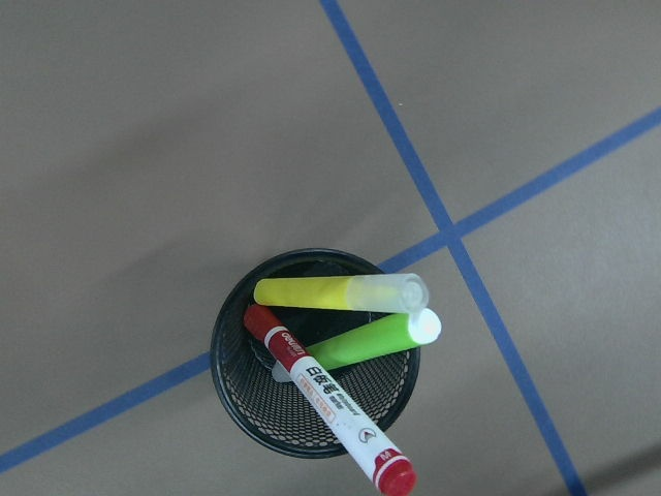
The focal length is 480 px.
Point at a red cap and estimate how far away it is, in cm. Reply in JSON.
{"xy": [398, 479], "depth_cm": 17.0}
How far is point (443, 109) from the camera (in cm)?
30.9
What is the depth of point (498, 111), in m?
0.31
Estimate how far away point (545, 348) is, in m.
0.31
